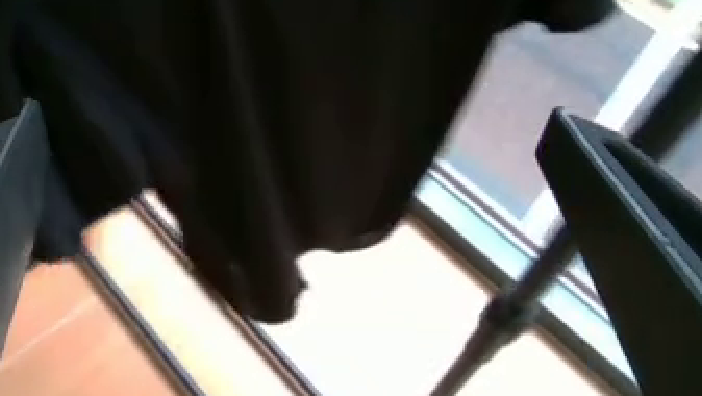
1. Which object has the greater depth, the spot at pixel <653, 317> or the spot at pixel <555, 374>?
the spot at pixel <555, 374>
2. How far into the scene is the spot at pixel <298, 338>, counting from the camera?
1.27 m
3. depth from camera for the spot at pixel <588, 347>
1.33 m
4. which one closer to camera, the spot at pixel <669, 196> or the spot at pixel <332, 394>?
the spot at pixel <669, 196>
